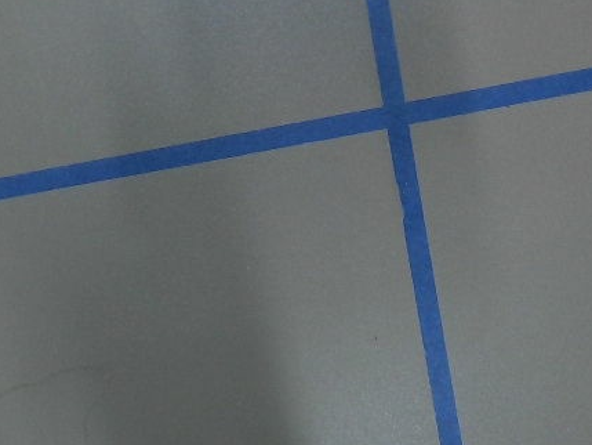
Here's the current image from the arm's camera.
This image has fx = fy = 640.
Prompt: what is distance of the surface at 512,40 to the camera
Report lengths in mm. Leave out the unit.
Response: 290

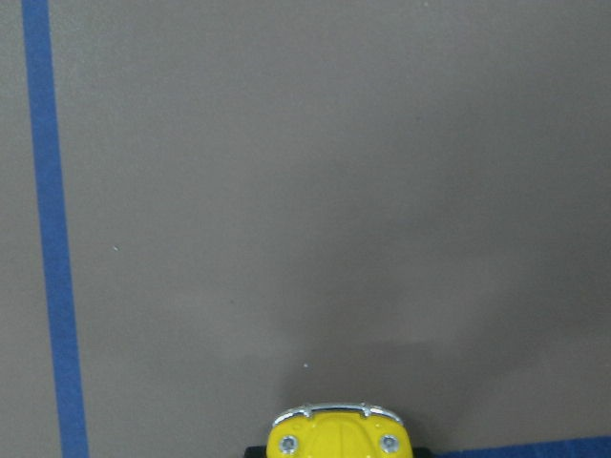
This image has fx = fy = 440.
Prompt: what is distance of the surface at 252,287 to the camera
Report lengths in mm. Leave out the unit.
Response: 172

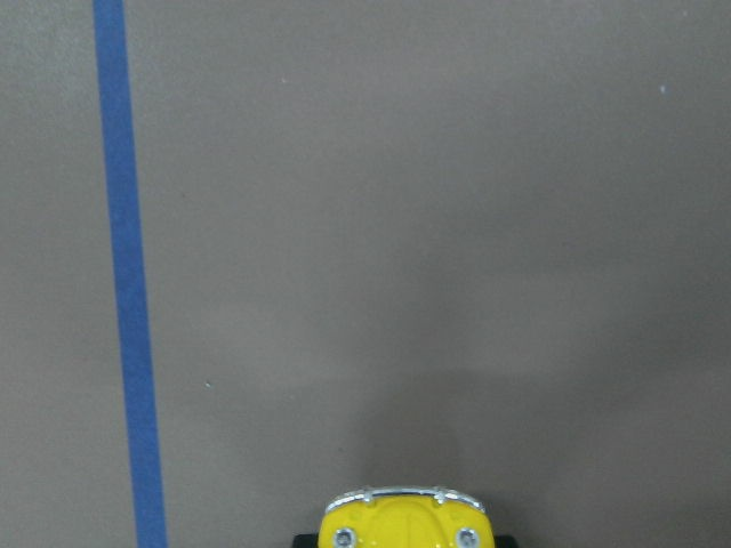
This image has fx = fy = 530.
Prompt: what is distance of the surface at 538,509 to the camera
Report lengths in mm. Leave out the unit.
Response: 174

